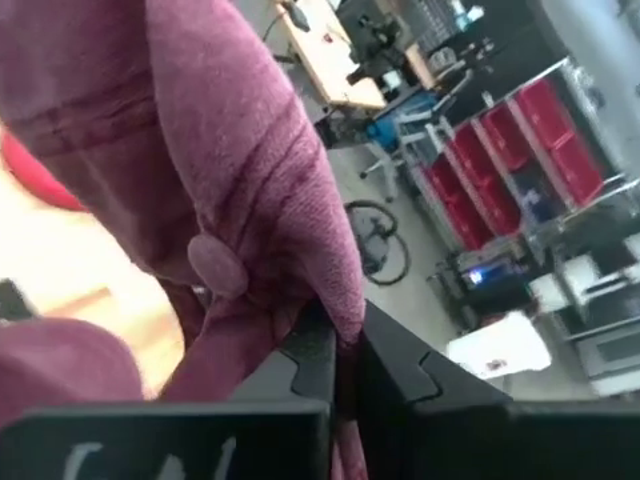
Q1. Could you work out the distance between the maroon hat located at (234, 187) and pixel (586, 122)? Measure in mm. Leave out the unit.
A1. 4078

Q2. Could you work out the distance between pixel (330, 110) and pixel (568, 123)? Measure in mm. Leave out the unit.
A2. 2593

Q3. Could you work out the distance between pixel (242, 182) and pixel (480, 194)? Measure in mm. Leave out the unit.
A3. 3900

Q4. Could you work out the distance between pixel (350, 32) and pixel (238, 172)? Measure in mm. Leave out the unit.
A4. 2357

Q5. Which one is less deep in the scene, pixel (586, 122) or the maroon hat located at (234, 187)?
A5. maroon hat located at (234, 187)

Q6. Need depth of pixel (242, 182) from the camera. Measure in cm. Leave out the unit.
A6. 9.8

